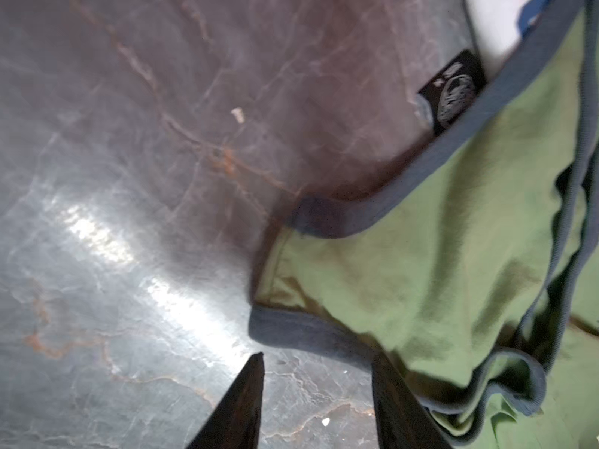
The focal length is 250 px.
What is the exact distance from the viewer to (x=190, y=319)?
4.97 inches

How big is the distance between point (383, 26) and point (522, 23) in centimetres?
6.6

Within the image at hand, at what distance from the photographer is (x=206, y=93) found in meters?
0.10

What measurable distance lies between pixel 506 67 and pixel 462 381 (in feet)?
0.61

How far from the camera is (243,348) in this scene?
0.457 feet

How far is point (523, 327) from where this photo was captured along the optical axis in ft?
0.66

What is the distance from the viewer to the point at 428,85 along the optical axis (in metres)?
0.13

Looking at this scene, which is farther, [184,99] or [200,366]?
[200,366]

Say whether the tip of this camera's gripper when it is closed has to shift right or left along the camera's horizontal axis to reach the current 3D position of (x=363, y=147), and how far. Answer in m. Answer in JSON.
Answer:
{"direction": "right", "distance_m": 0.027}

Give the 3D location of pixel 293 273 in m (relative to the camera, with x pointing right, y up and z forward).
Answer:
(-0.002, -0.023, 0.126)

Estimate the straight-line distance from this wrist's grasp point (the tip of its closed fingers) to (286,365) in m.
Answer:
0.07

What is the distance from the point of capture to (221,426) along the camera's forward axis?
0.211ft

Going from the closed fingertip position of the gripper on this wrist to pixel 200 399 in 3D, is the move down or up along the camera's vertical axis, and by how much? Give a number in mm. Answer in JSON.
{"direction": "down", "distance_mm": 37}

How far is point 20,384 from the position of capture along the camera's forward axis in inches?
4.42

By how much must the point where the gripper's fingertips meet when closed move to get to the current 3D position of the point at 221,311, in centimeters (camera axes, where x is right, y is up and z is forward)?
(-4.5, 1.0, 3.6)

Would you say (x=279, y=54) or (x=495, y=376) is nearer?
(x=279, y=54)

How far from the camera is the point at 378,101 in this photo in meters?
0.13

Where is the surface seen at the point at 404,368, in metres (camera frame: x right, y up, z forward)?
(0.072, -0.091, 0.166)

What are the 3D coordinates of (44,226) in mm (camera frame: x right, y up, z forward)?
(-93, -1, 100)

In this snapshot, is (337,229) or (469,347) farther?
(469,347)

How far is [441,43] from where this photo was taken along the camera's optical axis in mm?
127

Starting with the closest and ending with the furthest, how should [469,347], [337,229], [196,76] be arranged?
[196,76]
[337,229]
[469,347]

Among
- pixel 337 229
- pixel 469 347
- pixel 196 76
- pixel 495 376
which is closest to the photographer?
pixel 196 76

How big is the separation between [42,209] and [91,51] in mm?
55

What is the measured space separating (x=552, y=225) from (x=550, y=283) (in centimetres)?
5.7

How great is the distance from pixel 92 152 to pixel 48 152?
12mm

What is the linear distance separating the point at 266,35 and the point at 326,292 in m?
0.12
